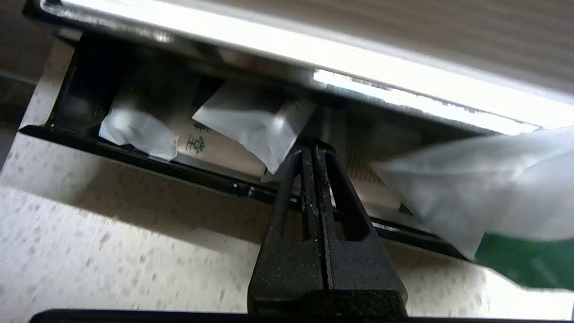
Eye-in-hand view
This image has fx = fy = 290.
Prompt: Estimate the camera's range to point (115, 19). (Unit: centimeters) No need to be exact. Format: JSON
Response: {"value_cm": 10}

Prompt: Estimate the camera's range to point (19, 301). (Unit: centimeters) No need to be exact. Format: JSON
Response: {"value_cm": 15}

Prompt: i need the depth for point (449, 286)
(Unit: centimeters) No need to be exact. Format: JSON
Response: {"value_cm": 15}

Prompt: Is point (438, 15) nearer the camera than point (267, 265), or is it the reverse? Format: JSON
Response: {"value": "point (267, 265)"}

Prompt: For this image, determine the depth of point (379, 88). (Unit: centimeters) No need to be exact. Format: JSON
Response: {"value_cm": 9}

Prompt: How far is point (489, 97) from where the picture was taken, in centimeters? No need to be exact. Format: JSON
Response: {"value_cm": 9}

